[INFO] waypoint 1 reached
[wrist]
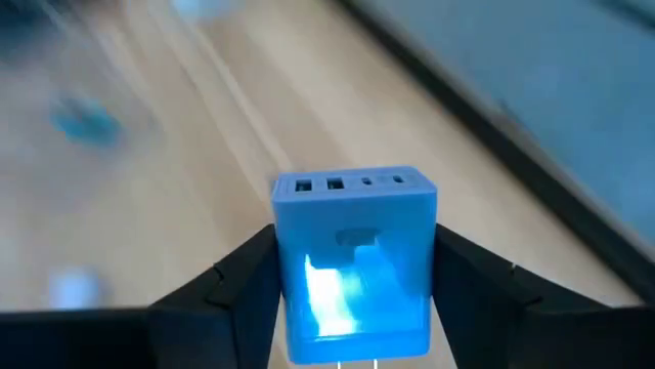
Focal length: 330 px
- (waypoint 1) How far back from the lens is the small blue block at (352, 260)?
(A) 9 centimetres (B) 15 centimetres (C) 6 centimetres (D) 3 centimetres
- A
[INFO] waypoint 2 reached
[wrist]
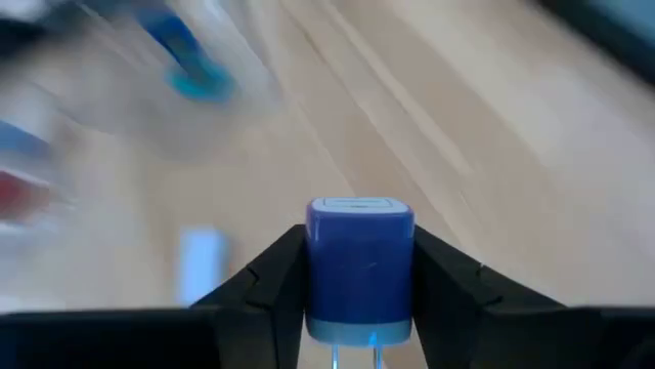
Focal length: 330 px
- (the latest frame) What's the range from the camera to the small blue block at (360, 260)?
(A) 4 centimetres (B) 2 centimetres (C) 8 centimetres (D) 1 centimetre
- C
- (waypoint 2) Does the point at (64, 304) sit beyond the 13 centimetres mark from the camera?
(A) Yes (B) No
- A
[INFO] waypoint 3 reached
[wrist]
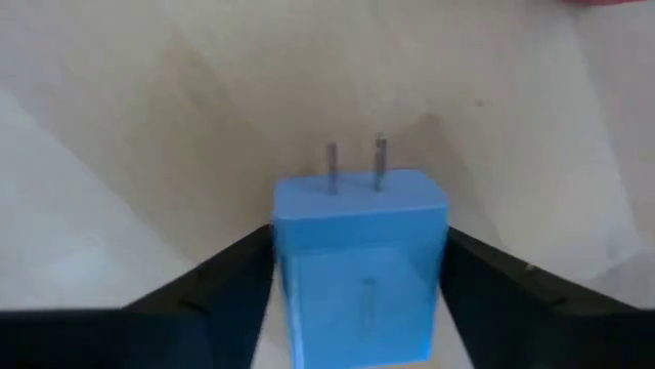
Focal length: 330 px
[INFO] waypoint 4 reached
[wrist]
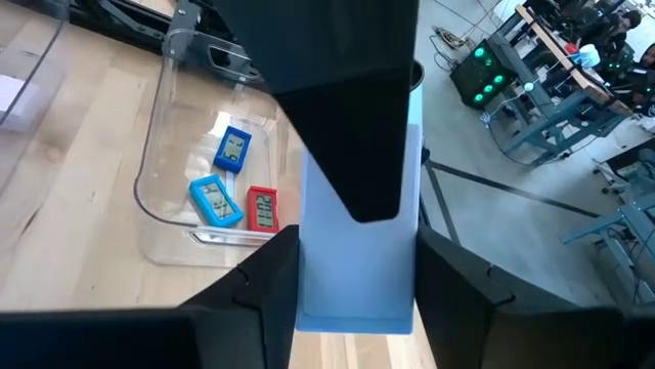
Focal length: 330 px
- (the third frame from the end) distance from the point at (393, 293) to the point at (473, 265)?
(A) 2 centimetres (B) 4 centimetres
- A
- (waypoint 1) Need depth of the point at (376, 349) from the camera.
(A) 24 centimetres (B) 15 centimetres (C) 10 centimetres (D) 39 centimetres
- C
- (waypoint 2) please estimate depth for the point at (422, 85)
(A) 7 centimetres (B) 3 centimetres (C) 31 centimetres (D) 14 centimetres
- C
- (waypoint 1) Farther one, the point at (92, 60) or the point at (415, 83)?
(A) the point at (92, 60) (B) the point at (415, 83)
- A
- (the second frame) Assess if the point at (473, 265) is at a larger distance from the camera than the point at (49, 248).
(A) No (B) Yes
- A
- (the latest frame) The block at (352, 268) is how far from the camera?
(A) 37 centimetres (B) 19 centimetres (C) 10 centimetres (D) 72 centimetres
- C
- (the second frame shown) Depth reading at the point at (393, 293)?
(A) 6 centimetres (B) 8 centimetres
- B
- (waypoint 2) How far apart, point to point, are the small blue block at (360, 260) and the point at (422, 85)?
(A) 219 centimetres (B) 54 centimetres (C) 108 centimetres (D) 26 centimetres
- D
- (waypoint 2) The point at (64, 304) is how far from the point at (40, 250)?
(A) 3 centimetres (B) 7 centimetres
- B
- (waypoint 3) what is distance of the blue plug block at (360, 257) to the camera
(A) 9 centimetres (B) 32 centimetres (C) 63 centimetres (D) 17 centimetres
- A
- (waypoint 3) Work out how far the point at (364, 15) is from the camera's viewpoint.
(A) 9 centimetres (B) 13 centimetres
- A
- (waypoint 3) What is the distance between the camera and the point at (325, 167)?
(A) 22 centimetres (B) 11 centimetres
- B
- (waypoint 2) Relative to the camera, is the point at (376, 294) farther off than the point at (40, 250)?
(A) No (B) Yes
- A
